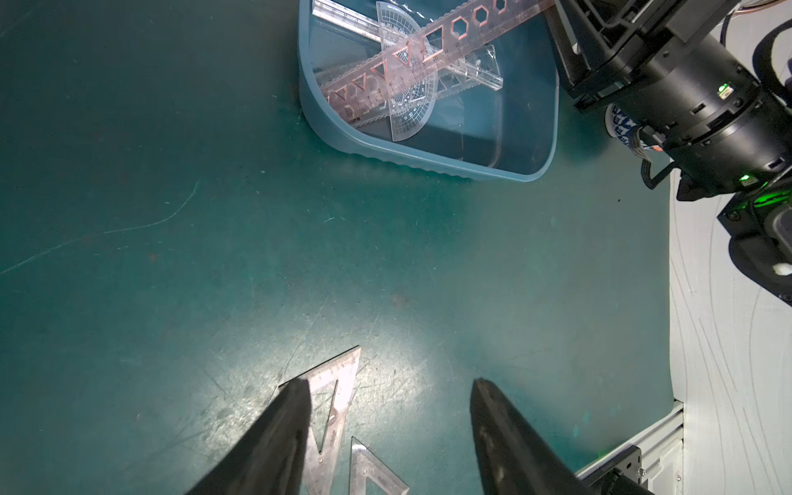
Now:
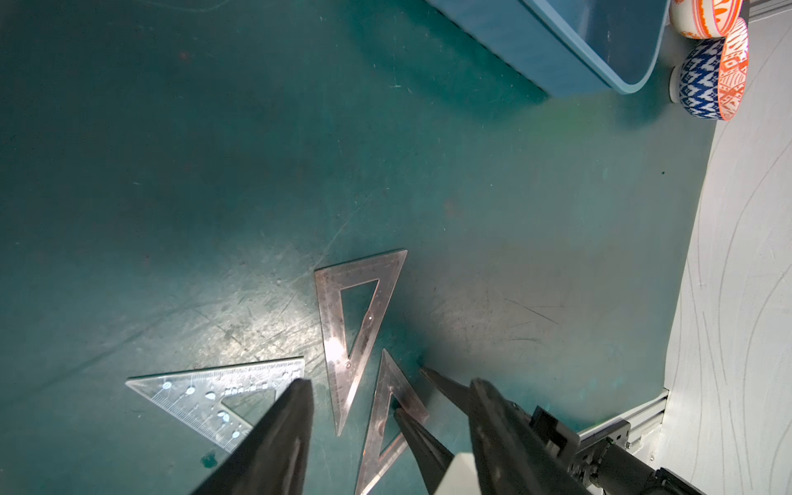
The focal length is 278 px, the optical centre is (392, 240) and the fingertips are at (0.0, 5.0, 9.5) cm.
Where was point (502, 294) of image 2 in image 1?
[466, 358]
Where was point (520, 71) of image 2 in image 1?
[441, 172]
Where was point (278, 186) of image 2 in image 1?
[238, 328]
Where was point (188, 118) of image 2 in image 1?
[160, 300]
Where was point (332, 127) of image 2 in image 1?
[278, 268]
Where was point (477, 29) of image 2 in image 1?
[392, 160]
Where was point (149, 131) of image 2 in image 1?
[132, 319]
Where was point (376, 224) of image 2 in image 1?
[329, 332]
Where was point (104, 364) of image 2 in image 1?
out of view
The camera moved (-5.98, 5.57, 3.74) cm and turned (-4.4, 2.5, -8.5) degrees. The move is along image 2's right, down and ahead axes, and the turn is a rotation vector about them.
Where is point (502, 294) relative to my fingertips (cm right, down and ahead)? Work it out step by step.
In image 1: (466, 358)
Lens distortion: small
Without the rotation = (466, 358) rotated by (4.4, -2.5, 8.5) degrees = (435, 341)
Parallax in x = 435 - 502 = -67 px
Pixels from centre = 435 - 392 = 43 px
Depth = (focal length × move right - pixels from centre × move ahead) / parallax = (278 × (-5.98) - 43 × 3.74) / (-67) = (-1662.44 - 160.82) / (-67) = -1823.26 / (-67) = 27.2 cm
Right of the camera ≈ 10.8 cm
Down from the camera ≈ 4.9 cm
Offset = (right, down, depth) - fingertips = (10.8, 4.9, 27.2) - (0.0, 5.0, 9.5) = (10.8, -0.1, 17.7) cm
Between the fingers? no
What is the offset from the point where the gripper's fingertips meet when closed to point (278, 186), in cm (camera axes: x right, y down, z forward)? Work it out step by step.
In image 1: (238, 328)
Lens distortion: small, but non-square pixels can throw off triangulation
Estimated depth ≈ 16.0 cm
Right of the camera ≈ -6.6 cm
Down from the camera ≈ -2.9 cm
Offset = (right, down, depth) - fingertips = (-6.6, -2.9, 16.0) - (0.0, 5.0, 9.5) = (-6.6, -7.9, 6.5) cm
Between the fingers? no
